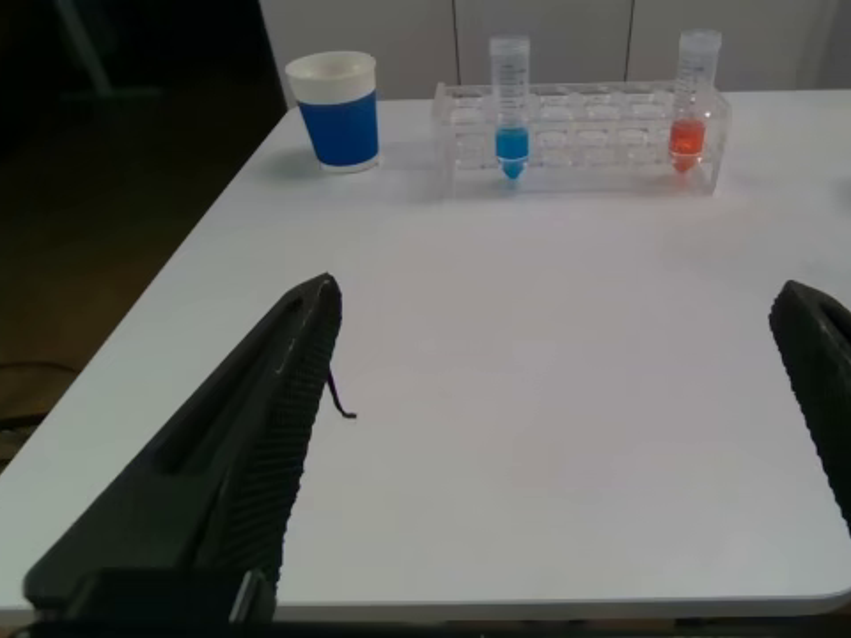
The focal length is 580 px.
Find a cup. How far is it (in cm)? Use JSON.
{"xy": [328, 117], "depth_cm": 49.9}
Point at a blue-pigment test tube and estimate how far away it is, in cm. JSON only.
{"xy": [506, 45], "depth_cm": 43.9}
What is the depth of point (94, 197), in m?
2.10
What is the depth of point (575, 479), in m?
0.28
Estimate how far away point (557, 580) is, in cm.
24.7
